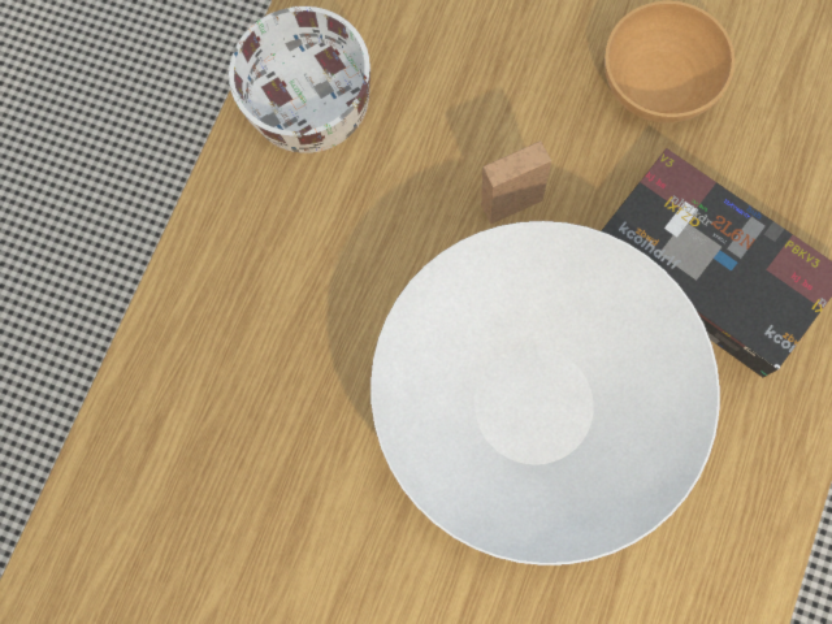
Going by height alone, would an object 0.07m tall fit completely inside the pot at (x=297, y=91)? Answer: nope
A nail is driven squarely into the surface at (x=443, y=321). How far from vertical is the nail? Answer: 53°
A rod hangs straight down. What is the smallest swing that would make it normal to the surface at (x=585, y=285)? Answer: 53°
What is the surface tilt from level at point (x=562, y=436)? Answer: 0°
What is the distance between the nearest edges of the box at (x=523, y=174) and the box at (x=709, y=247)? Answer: 0.06m
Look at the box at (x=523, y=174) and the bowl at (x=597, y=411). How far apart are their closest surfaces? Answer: 0.04m
